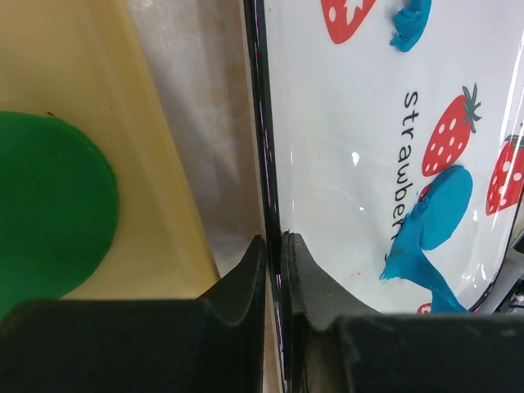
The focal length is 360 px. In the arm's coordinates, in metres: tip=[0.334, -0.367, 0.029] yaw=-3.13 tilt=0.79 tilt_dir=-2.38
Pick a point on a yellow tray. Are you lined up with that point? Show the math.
Yellow tray: at (40, 56)
Spot straight below the gripper: (279, 242)
Offset right in the image ≈ -0.072 m
Offset up in the image ≈ 0.073 m
Image right, in the arm's axes = (cos(yaw), sin(yaw)) = (cos(-3.13), sin(-3.13)) = (-1.000, -0.012)
Image up, in the arm's axes = (-sin(yaw), cos(yaw)) = (0.012, -1.000)
Move = offset right × image right + offset up × image up = -0.072 × (-1.000, -0.012) + 0.073 × (0.012, -1.000) = (0.073, -0.072) m
Goal = tip + move = (0.334, -0.367) + (0.073, -0.072) = (0.407, -0.439) m
Distance to move = √(0.073² + (-0.072)²) = 0.103 m
Lined up (within 0.02 m)? 0.103 ≥ 0.02, so no
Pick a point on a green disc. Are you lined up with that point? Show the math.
Green disc: at (24, 204)
Spot straight below the gripper: (279, 242)
Offset right in the image ≈ -0.083 m
Offset up in the image ≈ 0.037 m
Image right, in the arm's axes = (cos(yaw), sin(yaw)) = (cos(-3.13), sin(-3.13)) = (-1.000, -0.012)
Image up, in the arm's axes = (-sin(yaw), cos(yaw)) = (0.012, -1.000)
Move = offset right × image right + offset up × image up = -0.083 × (-1.000, -0.012) + 0.037 × (0.012, -1.000) = (0.083, -0.036) m
Goal = tip + move = (0.334, -0.367) + (0.083, -0.036) = (0.417, -0.403) m
Distance to move = √(0.083² + (-0.036)²) = 0.090 m
Lined up (within 0.02 m)? 0.090 ≥ 0.02, so no
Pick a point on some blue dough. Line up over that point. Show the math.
Blue dough: at (409, 20)
Spot straight below the gripper: (279, 242)
Offset right in the image ≈ 0.068 m
Offset up in the image ≈ 0.089 m
Image right, in the arm's axes = (cos(yaw), sin(yaw)) = (cos(-3.13), sin(-3.13)) = (-1.000, -0.012)
Image up, in the arm's axes = (-sin(yaw), cos(yaw)) = (0.012, -1.000)
Move = offset right × image right + offset up × image up = 0.068 × (-1.000, -0.012) + 0.089 × (0.012, -1.000) = (-0.067, -0.090) m
Goal = tip + move = (0.334, -0.367) + (-0.067, -0.090) = (0.267, -0.457) m
Distance to move = √((-0.067)² + (-0.090)²) = 0.112 m
Lined up before the move (within 0.02 m)? 0.112 ≥ 0.02, so no
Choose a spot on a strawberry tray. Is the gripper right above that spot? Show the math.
Strawberry tray: at (382, 112)
Spot straight below the gripper: (279, 242)
Offset right in the image ≈ 0.066 m
Offset up in the image ≈ 0.048 m
Image right, in the arm's axes = (cos(yaw), sin(yaw)) = (cos(-3.13), sin(-3.13)) = (-1.000, -0.012)
Image up, in the arm's axes = (-sin(yaw), cos(yaw)) = (0.012, -1.000)
Move = offset right × image right + offset up × image up = 0.066 × (-1.000, -0.012) + 0.048 × (0.012, -1.000) = (-0.065, -0.049) m
Goal = tip + move = (0.334, -0.367) + (-0.065, -0.049) = (0.269, -0.416) m
Distance to move = √((-0.065)² + (-0.049)²) = 0.081 m
Lined up (within 0.02 m)? 0.081 ≥ 0.02, so no
